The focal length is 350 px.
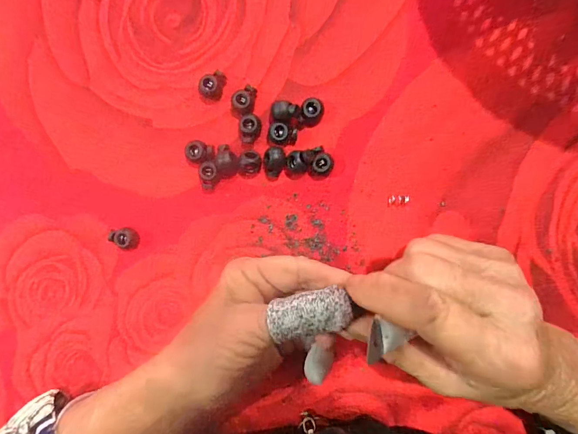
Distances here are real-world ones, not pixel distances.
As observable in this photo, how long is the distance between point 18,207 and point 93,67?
11.5 cm

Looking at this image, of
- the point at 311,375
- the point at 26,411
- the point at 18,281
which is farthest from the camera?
the point at 18,281

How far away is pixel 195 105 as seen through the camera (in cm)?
24.2

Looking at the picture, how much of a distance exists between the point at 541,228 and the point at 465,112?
0.294ft

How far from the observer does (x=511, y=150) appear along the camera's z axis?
0.741 ft

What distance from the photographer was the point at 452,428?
23.1 centimetres

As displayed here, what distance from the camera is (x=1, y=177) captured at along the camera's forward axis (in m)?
0.252

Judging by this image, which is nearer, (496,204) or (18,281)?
(496,204)

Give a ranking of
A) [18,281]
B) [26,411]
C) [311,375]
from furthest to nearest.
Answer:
[18,281], [26,411], [311,375]

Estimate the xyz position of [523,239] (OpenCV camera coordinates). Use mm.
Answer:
(153, 14, 229)

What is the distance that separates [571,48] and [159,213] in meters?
0.288

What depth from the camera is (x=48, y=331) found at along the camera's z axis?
26.0 centimetres

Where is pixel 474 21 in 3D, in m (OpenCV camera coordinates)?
(0.117, -0.124, 0.221)

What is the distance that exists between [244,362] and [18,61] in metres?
0.254

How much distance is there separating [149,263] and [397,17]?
236 mm

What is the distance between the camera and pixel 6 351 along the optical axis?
0.860ft

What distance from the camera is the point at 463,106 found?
0.739ft

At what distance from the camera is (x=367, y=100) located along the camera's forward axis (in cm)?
23.0

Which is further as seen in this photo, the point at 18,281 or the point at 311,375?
the point at 18,281

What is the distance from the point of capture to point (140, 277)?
25.3cm

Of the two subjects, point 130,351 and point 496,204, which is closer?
point 496,204

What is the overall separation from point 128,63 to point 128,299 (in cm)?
16.6

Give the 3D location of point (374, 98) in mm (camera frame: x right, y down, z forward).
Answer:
(56, -77, 229)
